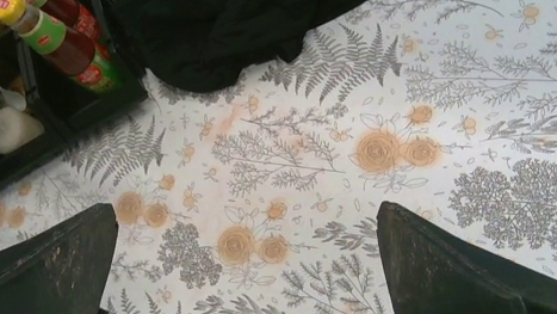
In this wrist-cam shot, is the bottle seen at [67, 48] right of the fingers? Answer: no
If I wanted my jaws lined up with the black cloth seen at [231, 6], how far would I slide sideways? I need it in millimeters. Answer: 19 mm to the left
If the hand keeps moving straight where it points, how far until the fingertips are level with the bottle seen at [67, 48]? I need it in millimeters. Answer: about 332 mm
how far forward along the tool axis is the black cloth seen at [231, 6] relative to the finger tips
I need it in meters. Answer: about 0.365 m
